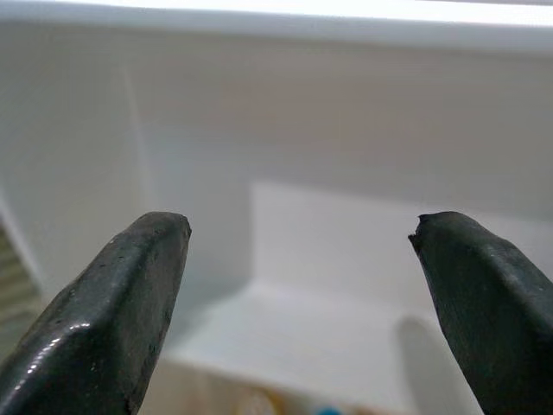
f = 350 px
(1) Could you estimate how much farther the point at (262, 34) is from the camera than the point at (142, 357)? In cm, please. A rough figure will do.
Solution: 4 cm
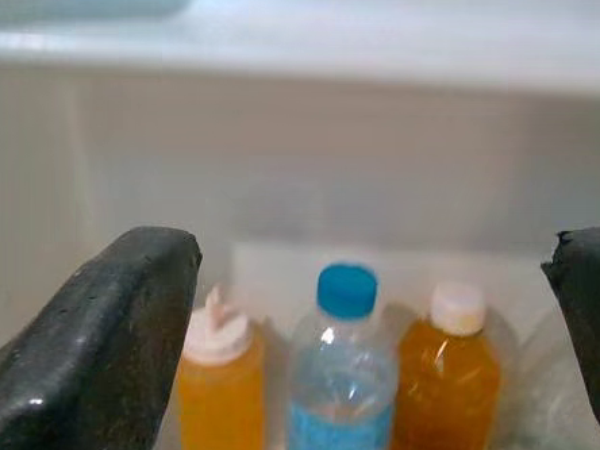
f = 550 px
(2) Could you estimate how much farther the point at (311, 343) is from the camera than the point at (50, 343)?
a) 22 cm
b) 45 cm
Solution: a) 22 cm
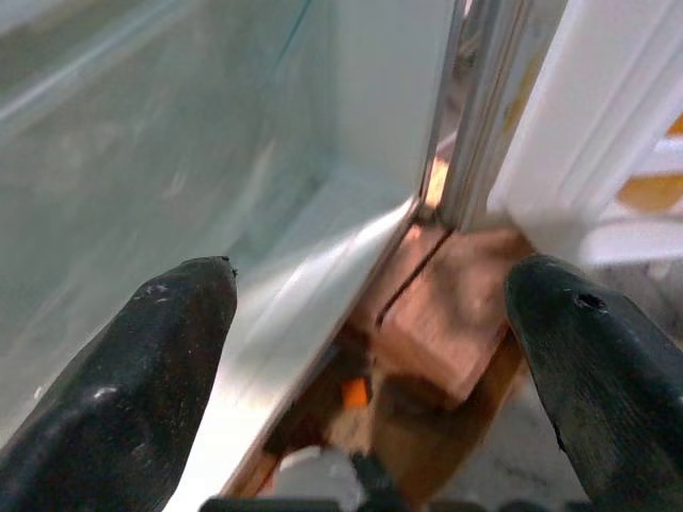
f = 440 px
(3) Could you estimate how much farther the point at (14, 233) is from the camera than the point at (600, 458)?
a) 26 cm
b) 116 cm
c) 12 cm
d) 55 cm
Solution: c) 12 cm
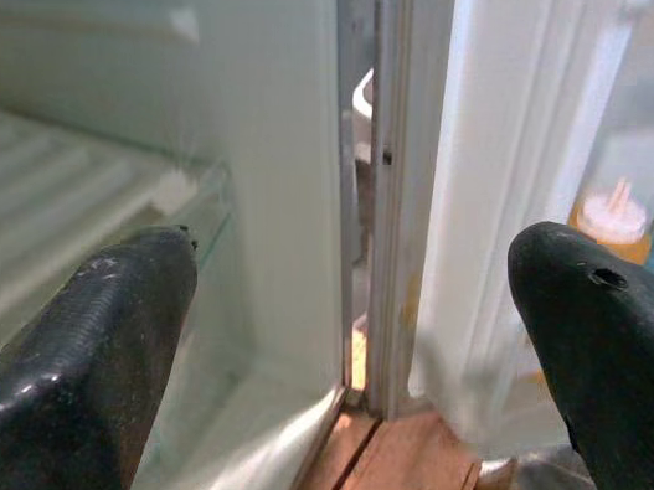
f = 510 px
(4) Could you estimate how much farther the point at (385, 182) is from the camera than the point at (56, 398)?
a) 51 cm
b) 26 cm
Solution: b) 26 cm
